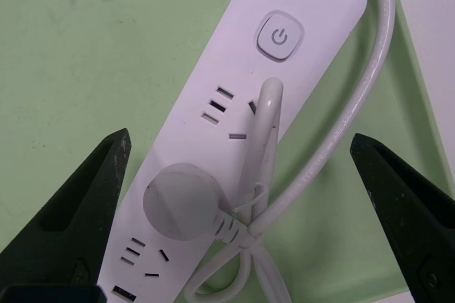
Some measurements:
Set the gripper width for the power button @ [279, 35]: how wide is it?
1.5 centimeters
